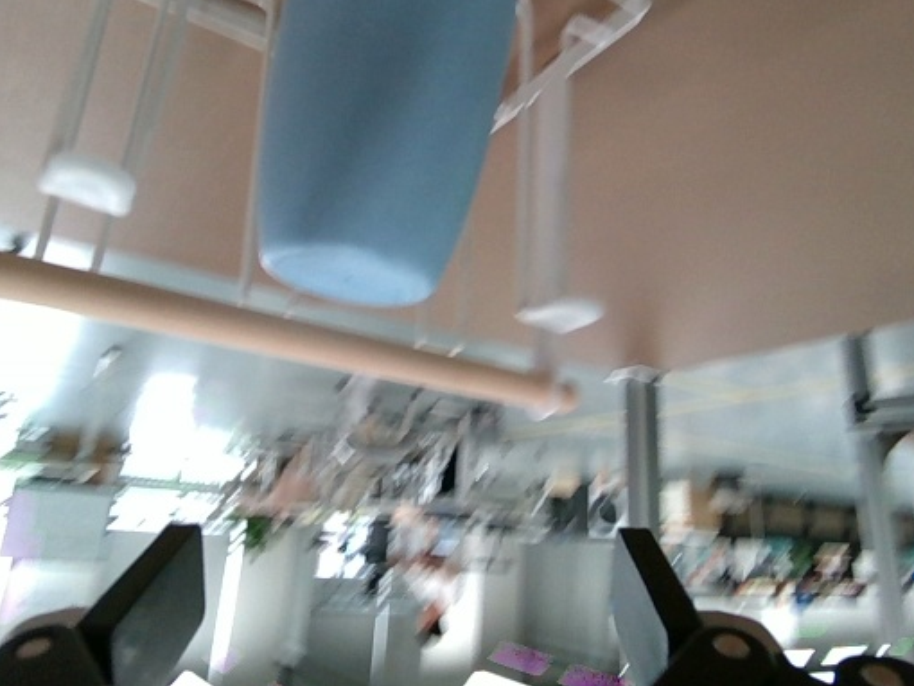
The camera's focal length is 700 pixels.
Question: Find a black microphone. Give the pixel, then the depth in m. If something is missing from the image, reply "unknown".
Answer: unknown

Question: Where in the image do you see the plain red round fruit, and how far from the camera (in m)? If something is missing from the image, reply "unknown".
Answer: unknown

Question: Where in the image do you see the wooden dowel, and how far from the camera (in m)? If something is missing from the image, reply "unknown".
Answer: <202, 315>, 0.217m

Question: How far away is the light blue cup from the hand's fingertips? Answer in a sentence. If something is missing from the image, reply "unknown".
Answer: The fingertips are 0.116m from the light blue cup.

